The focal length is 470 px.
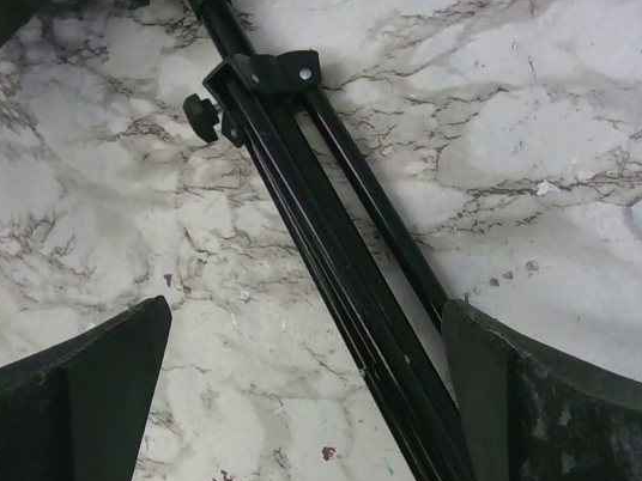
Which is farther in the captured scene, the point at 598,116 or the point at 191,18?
the point at 191,18

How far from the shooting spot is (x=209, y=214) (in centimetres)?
30.2

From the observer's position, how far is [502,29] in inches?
8.92

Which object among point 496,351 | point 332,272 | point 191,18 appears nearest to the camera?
point 496,351

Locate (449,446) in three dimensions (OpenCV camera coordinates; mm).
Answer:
(54, 87, 194)

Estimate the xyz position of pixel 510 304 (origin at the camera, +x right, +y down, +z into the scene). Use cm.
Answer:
(9.3, 3.1, 22.8)

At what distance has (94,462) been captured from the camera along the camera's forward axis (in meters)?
0.100

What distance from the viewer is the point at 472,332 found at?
0.118 metres

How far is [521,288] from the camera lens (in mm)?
226

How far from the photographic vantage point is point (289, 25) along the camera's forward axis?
0.899ft

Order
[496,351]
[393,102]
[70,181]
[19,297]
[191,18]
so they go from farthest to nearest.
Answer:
1. [19,297]
2. [70,181]
3. [191,18]
4. [393,102]
5. [496,351]

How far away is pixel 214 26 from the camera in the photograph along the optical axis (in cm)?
25.5

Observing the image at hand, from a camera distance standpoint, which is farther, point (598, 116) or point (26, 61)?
point (26, 61)

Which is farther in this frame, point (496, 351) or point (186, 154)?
point (186, 154)

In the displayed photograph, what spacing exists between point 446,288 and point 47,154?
12.51 inches

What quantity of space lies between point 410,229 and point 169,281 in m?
0.168

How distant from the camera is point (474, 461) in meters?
0.119

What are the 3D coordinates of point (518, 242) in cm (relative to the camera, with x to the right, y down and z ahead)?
(9.5, 0.1, 22.6)

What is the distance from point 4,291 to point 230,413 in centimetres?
24.0

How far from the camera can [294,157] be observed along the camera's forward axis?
0.234 meters

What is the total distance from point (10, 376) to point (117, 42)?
12.05 inches

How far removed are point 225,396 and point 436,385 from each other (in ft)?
0.496

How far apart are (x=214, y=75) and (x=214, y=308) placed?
146mm
